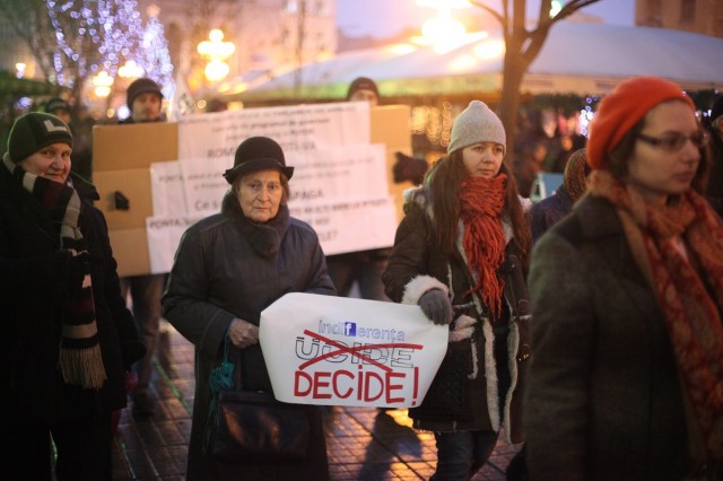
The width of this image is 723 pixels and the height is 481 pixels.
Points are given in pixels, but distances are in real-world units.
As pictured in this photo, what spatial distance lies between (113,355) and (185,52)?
44.5 m

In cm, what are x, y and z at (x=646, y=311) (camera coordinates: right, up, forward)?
(75, -19, 290)

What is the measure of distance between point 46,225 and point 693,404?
2824 mm

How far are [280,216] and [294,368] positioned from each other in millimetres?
725

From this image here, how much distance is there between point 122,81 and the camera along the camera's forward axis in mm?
26906

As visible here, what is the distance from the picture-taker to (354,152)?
8.30 m

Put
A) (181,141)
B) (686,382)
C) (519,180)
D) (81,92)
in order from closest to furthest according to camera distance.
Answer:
(686,382) < (181,141) < (519,180) < (81,92)

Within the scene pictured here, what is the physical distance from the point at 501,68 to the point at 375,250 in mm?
5972

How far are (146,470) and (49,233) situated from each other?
2218mm

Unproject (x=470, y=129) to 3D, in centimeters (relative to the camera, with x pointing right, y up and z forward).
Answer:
(48, 49, 486)

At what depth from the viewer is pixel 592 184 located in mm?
3123

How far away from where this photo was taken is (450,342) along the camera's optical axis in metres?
4.68

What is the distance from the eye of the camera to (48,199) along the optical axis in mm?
4602

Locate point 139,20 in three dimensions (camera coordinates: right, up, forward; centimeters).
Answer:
(-451, 446, 2236)

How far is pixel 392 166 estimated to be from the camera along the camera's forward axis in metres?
8.35

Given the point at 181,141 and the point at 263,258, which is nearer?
the point at 263,258

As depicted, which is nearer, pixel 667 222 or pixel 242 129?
pixel 667 222

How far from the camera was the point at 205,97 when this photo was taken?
98.9 feet

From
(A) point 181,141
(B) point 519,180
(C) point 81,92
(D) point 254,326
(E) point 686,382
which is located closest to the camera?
(E) point 686,382

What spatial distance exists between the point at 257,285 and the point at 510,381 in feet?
3.82

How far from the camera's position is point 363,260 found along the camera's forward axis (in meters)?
8.24

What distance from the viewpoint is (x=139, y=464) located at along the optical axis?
6445 millimetres

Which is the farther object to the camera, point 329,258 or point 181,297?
point 329,258
